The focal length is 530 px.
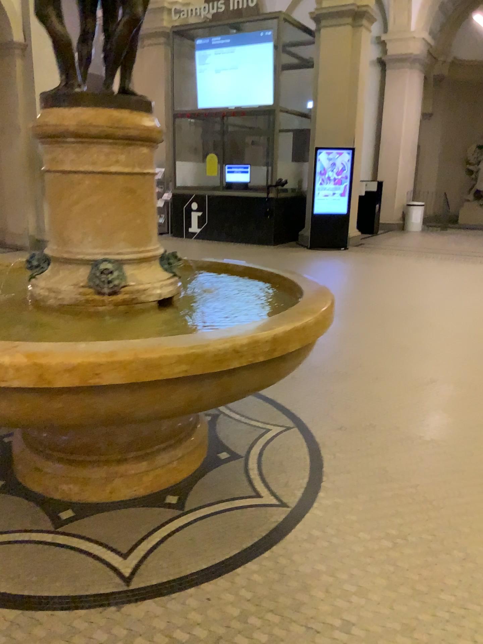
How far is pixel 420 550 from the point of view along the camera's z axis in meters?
1.86

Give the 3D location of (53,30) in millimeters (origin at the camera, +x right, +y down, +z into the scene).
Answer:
(-696, -1056, 1976)

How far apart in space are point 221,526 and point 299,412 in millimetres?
1076

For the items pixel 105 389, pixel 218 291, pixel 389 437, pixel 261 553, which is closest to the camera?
pixel 105 389

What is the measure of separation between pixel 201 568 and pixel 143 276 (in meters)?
1.09

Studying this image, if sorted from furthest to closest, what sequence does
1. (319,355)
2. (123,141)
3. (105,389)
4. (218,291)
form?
(319,355), (218,291), (123,141), (105,389)

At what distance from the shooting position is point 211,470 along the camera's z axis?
234 centimetres

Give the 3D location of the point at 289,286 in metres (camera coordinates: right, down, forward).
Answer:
(0.23, -0.13, 2.56)

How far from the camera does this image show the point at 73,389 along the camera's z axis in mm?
1449

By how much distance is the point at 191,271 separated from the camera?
255 cm

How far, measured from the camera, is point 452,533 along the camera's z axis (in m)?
1.96

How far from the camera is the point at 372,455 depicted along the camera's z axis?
249cm

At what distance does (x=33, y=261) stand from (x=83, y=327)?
37.3 inches

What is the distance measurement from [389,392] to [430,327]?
1.56m

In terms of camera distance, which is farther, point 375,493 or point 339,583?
point 375,493

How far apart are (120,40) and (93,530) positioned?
6.01 ft

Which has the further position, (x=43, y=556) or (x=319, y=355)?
(x=319, y=355)

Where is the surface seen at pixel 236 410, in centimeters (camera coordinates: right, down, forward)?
(-2, 52, 292)

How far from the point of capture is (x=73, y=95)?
2010mm

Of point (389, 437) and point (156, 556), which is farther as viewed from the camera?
point (389, 437)

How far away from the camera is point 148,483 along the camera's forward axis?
2.15m

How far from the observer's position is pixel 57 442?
2174 millimetres

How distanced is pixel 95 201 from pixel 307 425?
5.07 ft
